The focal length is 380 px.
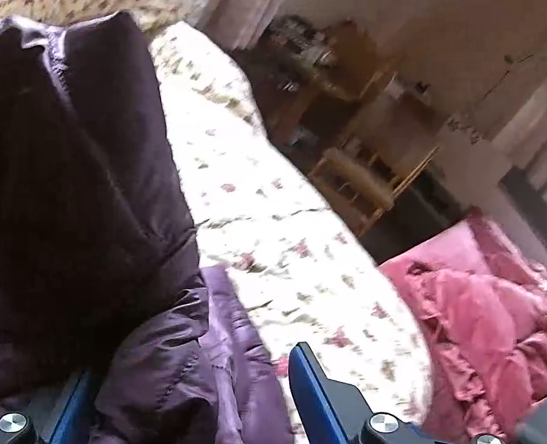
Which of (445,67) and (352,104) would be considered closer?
(352,104)

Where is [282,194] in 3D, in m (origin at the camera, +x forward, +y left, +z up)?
(0.533, -0.013, 0.038)

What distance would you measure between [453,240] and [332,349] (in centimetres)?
112.2

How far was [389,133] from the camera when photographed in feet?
5.920

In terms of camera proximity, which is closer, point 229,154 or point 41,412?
point 41,412

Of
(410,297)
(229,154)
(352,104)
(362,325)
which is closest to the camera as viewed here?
(362,325)

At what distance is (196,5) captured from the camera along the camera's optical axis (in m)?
1.170

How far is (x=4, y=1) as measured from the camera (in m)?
0.572

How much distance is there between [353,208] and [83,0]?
121.7cm

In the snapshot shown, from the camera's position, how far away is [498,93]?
7.106 feet

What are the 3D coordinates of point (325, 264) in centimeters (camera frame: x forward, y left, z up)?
(47.3, -6.6, -5.2)

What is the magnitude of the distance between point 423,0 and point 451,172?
45.57 inches

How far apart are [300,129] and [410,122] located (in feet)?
1.937

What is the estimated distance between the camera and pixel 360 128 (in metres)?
1.709

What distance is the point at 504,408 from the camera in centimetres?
62.5

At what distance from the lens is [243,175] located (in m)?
0.507

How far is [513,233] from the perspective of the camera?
218.1 cm

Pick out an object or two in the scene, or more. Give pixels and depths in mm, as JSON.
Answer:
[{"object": "quilt", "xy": [298, 221], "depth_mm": 508}]
